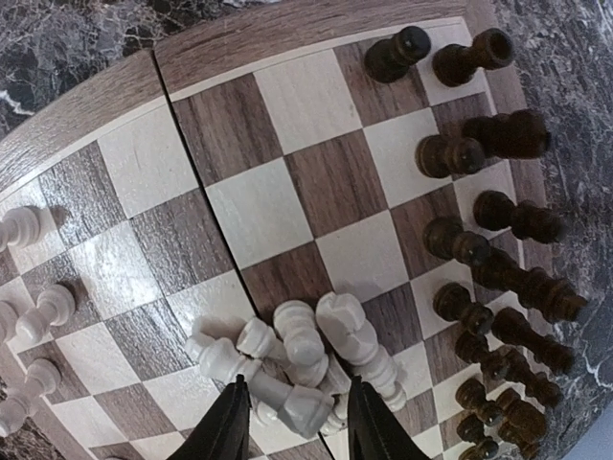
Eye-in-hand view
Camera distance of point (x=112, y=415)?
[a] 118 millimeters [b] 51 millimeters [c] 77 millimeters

[a]

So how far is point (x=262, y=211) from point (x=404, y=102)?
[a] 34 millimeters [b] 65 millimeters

[b]

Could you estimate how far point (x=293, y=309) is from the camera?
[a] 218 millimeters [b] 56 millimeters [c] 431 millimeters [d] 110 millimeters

[d]

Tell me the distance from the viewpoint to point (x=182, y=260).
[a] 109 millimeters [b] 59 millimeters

[a]

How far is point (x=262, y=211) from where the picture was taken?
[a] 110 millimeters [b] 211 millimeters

[a]

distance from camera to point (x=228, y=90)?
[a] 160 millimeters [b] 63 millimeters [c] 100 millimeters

[c]

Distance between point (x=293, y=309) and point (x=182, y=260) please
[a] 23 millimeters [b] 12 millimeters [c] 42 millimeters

[c]

